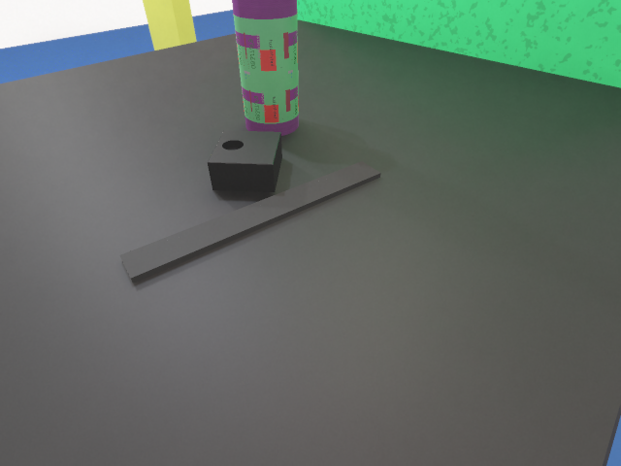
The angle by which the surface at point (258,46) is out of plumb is 0°.
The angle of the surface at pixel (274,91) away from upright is 0°.
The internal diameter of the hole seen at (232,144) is 0.7 inches.
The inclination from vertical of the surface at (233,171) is 0°.
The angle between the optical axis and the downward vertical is 49°.
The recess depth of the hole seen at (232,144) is 0.3 inches.
